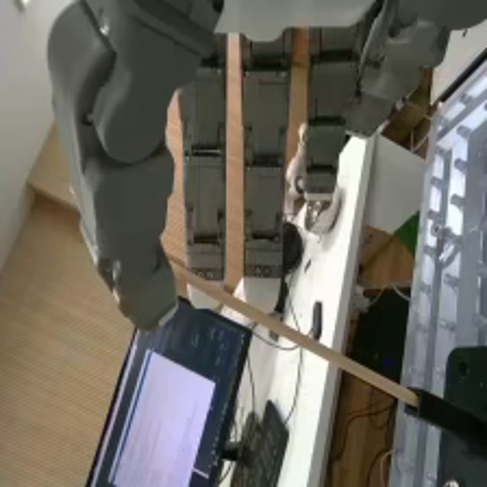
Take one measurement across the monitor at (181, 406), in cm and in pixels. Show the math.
Real size: about 32.4 cm
Edge pixels: (119, 387), (231, 421)
Size in the image = sqrt((231 - 119)^2 + (421 - 387)^2) = 117 px
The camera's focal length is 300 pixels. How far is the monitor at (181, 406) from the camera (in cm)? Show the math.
Depth = focal length * real size / size in the image = 300 * 32.4 / 117 = 83.1 cm
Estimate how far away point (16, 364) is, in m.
2.29
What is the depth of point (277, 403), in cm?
72.5
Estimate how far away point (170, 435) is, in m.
0.81
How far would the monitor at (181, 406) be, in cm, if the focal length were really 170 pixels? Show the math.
Depth = focal length * real size / size in the image = 170 * 32.4 / 117 = 47.1 cm
